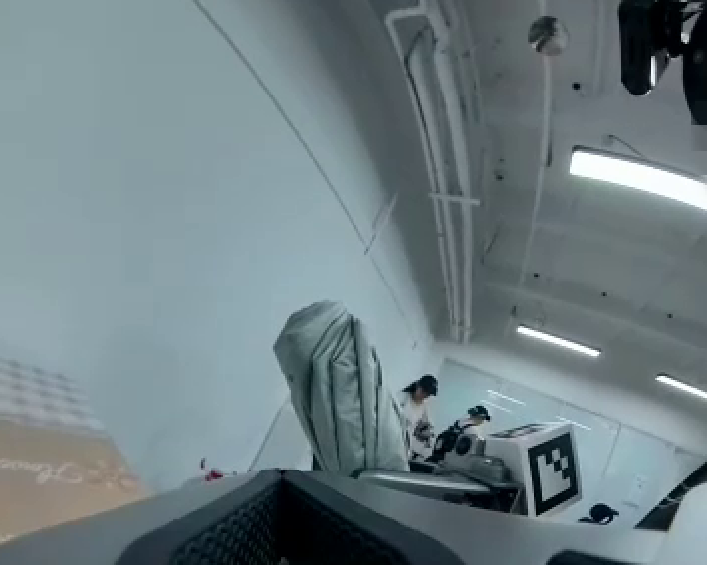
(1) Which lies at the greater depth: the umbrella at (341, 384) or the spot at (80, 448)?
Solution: the spot at (80, 448)
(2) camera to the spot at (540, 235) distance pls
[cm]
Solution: 376.1 cm
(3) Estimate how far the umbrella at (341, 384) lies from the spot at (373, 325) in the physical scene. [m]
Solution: 2.603 m
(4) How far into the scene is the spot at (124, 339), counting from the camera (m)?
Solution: 0.875 m
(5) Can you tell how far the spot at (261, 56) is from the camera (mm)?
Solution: 1225 mm
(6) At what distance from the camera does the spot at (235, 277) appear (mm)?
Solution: 1326 mm
